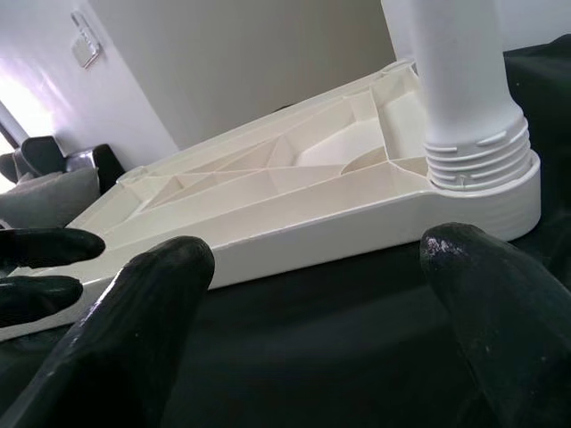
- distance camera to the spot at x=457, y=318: 8.3 centimetres
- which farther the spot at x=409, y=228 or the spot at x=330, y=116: The spot at x=330, y=116
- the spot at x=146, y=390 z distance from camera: 6.4 centimetres
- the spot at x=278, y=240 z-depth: 21.6 centimetres
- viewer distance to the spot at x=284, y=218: 24.1 centimetres
